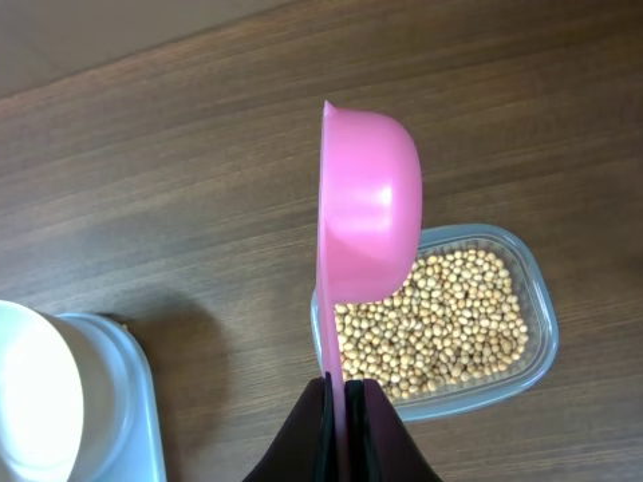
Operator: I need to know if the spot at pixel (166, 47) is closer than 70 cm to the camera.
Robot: yes
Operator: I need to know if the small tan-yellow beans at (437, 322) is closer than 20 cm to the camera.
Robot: no
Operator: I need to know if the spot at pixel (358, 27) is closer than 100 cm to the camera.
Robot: yes
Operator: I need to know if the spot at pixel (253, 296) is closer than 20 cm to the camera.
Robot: no
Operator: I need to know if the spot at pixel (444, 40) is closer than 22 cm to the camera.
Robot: no
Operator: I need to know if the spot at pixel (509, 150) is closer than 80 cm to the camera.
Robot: yes
